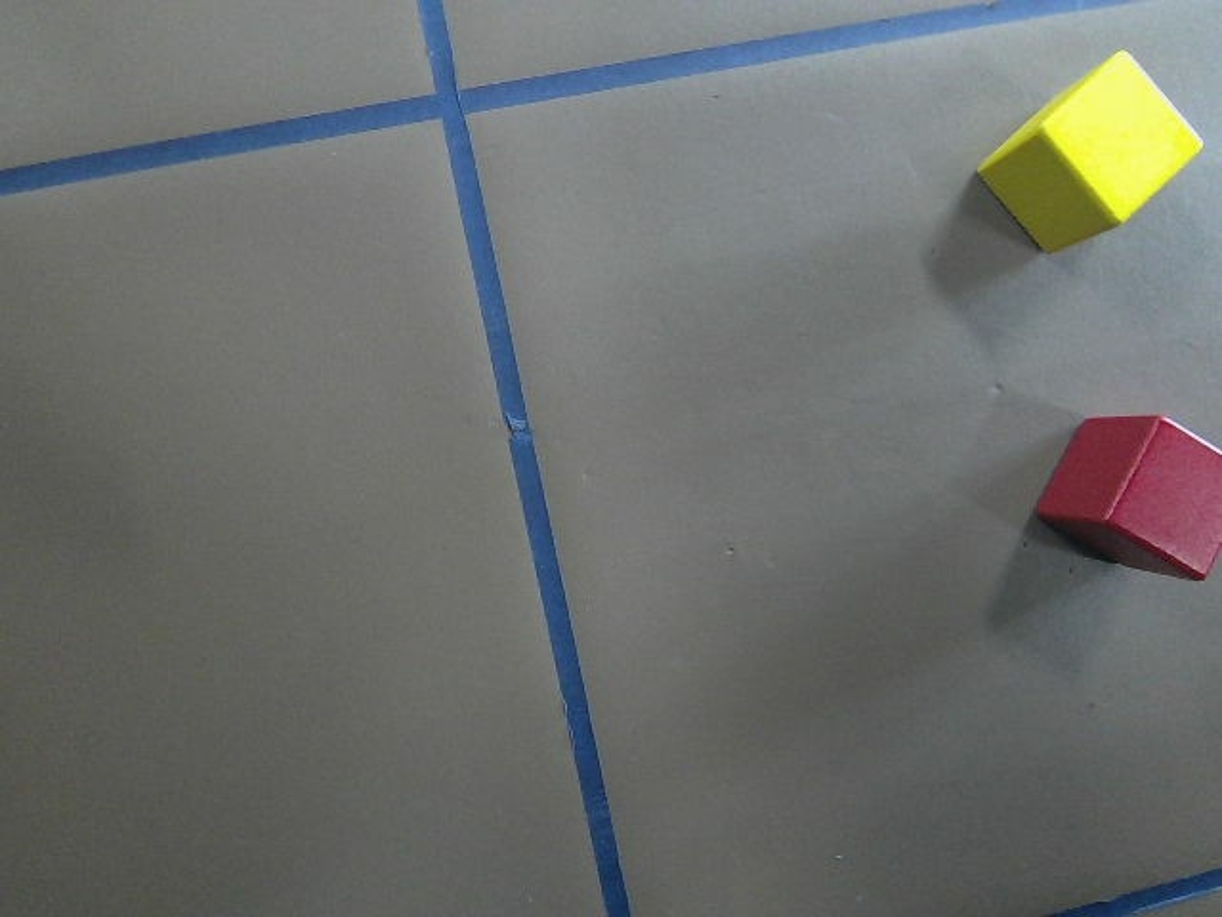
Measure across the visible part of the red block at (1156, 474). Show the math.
Actual span ≈ 6.2 cm
Edge pixels: (1113, 558), (1181, 427)
Apparent span = √((1181 - 1113)² + (558 - 427)²) = 148 px
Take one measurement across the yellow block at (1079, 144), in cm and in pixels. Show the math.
Actual span ≈ 5.3 cm
Edge pixels: (1046, 105), (1135, 210)
Apparent span = √((1135 - 1046)² + (210 - 105)²) = 138 px
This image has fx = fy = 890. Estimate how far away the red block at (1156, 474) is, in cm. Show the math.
Distance = focal length · actual span / apparent span = 890 · 6.2 / 148 = 37.3 cm
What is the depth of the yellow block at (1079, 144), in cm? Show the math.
Distance = focal length · actual span / apparent span = 890 · 5.3 / 138 = 34.2 cm
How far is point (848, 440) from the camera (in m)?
0.382
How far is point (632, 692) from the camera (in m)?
0.375
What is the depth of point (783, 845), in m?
0.381
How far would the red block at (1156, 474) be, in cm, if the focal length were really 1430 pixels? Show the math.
Distance = focal length · actual span / apparent span = 1430 · 6.2 / 148 = 59.9 cm
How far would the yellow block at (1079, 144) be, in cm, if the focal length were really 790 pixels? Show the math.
Distance = focal length · actual span / apparent span = 790 · 5.3 / 138 = 30.3 cm
